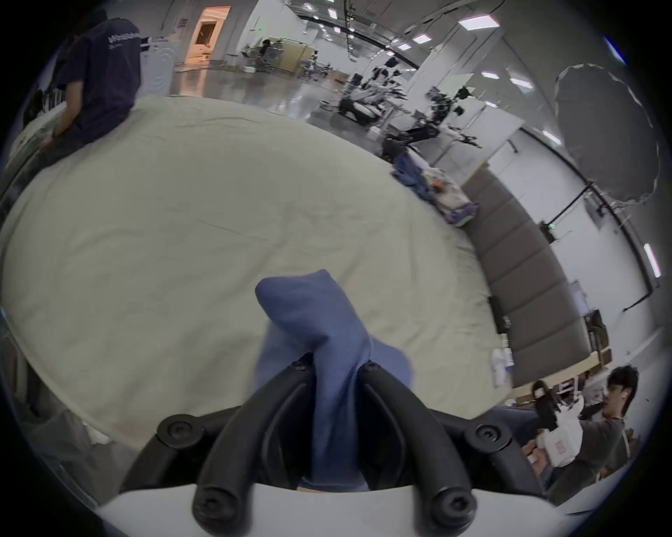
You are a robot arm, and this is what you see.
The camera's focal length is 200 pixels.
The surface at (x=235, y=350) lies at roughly 9 inches from the camera.
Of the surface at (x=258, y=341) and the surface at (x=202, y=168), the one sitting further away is the surface at (x=202, y=168).
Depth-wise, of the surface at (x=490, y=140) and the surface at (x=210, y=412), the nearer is the surface at (x=210, y=412).
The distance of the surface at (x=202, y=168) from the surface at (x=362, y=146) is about 104 inches.
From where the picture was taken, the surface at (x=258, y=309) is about 11 inches away.
